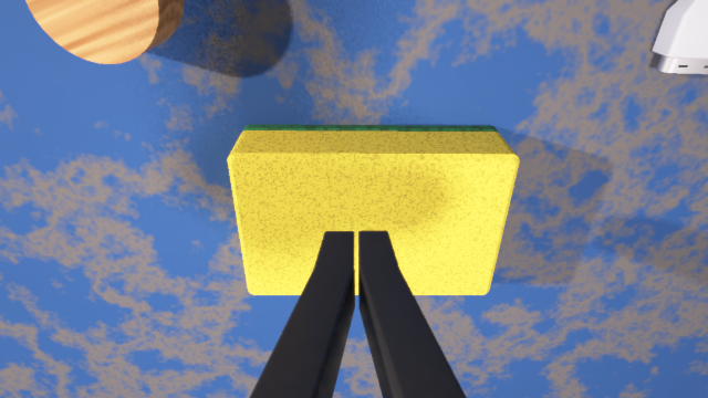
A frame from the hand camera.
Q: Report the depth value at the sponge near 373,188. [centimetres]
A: roughly 16.9 centimetres
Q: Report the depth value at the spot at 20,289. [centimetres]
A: roughly 23.7 centimetres
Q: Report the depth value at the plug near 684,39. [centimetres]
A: roughly 16.1 centimetres
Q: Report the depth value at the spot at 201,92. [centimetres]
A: roughly 18.1 centimetres
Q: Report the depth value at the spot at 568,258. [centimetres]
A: roughly 23.0 centimetres
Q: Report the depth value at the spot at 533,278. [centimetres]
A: roughly 23.7 centimetres
